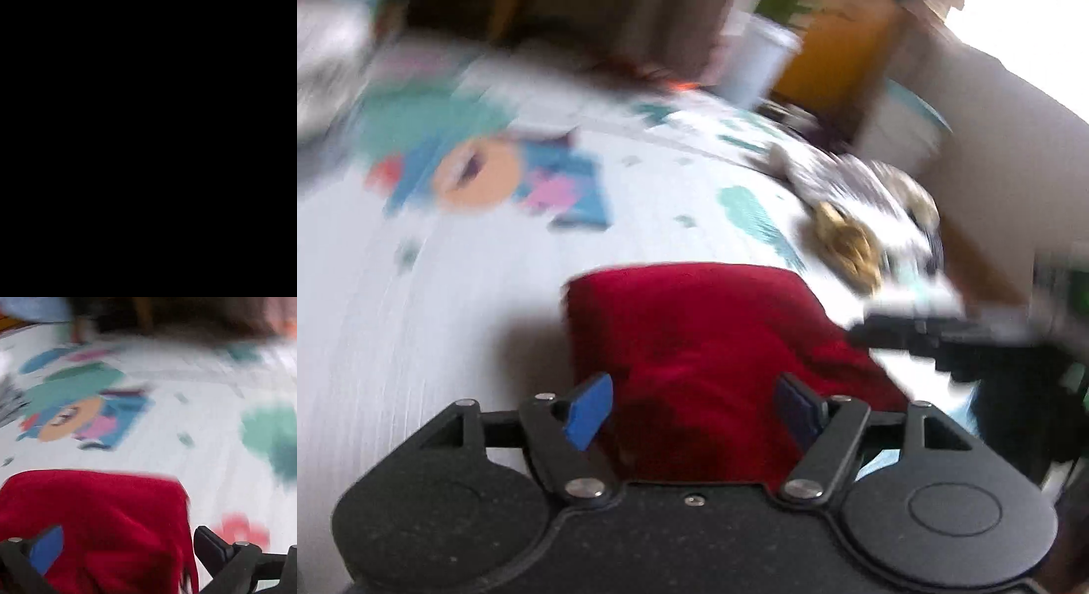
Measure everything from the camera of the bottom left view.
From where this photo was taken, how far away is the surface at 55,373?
807 millimeters

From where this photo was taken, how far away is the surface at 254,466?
311 millimeters

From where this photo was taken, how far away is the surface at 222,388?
511 millimeters

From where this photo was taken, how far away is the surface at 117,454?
373 millimeters

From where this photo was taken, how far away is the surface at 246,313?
803 millimeters

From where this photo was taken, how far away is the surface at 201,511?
266 millimeters

